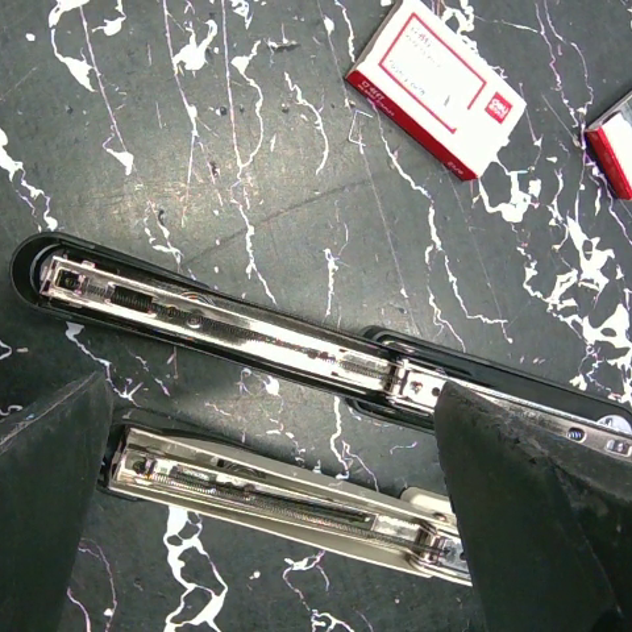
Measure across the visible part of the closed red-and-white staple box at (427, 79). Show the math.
Physical size: about 7.0 cm
Edges: (374, 34), (504, 144)
Size in the image = sqrt((504 - 374)^2 + (144 - 34)^2) = 170 px
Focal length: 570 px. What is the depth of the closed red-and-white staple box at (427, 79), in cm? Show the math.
Depth = focal length * physical size / size in the image = 570 * 7.0 / 170 = 23.5 cm
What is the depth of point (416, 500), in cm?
25.1
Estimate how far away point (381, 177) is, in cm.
23.6
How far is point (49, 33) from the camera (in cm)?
19.8
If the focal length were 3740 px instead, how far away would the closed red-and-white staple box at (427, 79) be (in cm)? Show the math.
Depth = focal length * physical size / size in the image = 3740 * 7.0 / 170 = 154.0 cm
